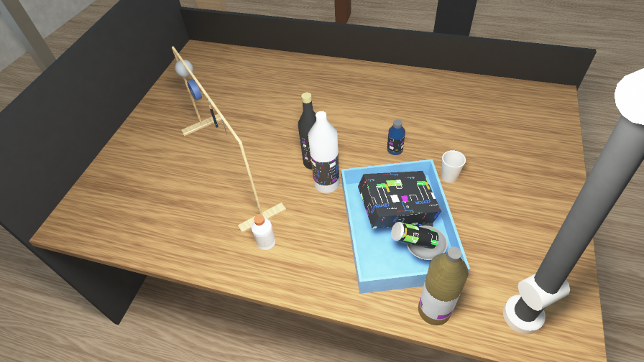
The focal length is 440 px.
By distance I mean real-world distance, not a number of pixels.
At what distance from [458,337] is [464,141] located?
2.342ft

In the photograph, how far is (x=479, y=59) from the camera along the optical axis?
1.745 m

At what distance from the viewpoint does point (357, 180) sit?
146.5cm

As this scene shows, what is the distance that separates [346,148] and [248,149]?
14.26 inches

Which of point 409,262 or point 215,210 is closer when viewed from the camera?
point 409,262

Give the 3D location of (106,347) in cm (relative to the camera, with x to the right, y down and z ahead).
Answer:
(-93.2, 72.1, 189.1)

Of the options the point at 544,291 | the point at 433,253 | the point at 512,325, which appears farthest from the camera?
the point at 433,253

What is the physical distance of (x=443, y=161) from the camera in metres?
1.402

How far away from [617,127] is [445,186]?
2.584 feet

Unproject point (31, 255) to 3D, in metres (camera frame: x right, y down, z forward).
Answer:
(-1.468, 0.376, 2.210)

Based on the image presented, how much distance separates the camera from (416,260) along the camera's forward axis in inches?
50.44

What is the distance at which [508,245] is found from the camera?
129.8cm

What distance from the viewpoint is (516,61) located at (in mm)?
1709

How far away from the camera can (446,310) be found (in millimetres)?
1085

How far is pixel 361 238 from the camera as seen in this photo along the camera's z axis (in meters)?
1.340

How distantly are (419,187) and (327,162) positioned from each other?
11.32 inches

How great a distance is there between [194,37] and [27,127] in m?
0.947

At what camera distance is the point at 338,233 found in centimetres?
135.9

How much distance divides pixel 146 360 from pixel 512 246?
1526 millimetres

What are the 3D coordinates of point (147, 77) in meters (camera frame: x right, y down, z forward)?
(-0.734, -0.434, 1.839)

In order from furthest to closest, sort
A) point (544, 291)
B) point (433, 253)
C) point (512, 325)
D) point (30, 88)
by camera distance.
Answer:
1. point (30, 88)
2. point (433, 253)
3. point (512, 325)
4. point (544, 291)

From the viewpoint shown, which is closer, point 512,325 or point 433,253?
point 512,325
